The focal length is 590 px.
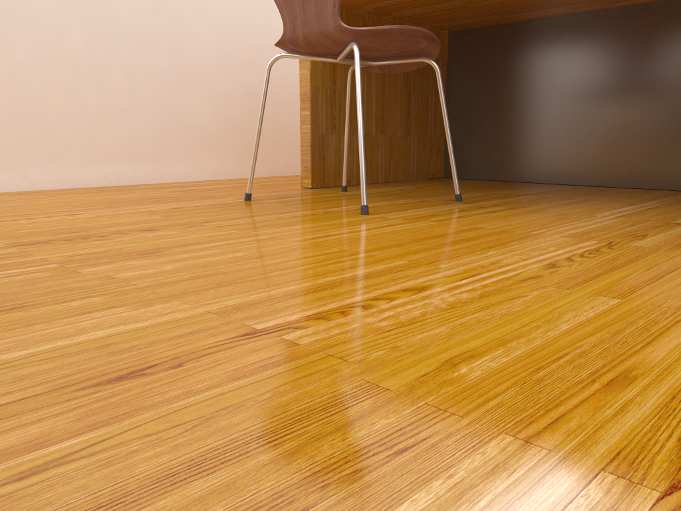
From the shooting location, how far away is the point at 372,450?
31cm

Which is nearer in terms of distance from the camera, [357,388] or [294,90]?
[357,388]

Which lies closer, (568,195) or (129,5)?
(568,195)

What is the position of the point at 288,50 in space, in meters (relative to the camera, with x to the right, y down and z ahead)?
(-0.13, -0.50, 1.45)

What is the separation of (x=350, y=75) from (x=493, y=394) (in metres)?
1.41

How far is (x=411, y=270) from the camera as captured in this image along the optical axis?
722mm

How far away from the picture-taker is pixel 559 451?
31cm

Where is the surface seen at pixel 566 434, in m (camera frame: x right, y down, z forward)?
(0.12, 0.10, 0.32)

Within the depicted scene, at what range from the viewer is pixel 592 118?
1935 millimetres

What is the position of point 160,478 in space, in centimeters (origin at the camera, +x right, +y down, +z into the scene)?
(-9, 11, 28)

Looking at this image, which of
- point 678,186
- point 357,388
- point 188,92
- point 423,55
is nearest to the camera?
point 357,388

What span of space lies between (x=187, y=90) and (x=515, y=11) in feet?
3.82

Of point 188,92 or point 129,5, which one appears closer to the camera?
point 129,5

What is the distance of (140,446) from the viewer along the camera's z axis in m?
0.31

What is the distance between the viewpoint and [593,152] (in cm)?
195

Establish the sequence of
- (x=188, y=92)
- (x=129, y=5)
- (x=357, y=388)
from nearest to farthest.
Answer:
(x=357, y=388) < (x=129, y=5) < (x=188, y=92)

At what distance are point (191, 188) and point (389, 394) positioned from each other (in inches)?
64.3

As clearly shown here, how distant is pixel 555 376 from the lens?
0.40m

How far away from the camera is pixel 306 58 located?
143 centimetres

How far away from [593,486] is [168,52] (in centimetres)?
211

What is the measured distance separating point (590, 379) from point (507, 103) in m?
1.90

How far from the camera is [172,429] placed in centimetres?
33

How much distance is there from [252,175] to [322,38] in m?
0.38
